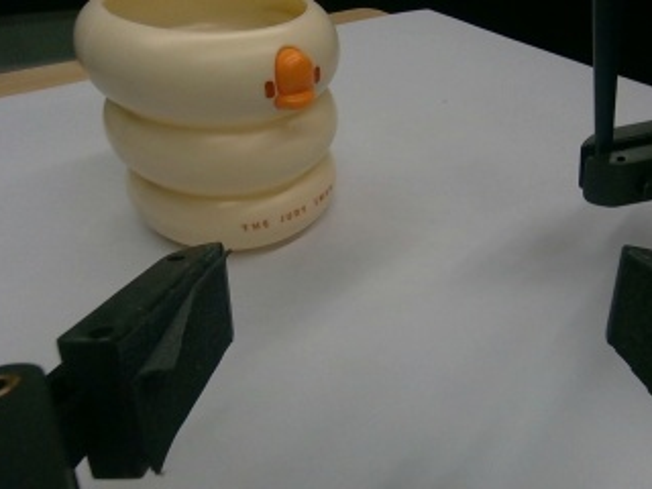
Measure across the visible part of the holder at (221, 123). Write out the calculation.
Physical size ≈ 9.5 cm
Edges: (104, 125), (335, 125)
Size in pixels = 335 - 104 = 231 px
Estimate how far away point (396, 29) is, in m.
0.482
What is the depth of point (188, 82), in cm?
14.8
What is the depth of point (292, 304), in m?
0.191
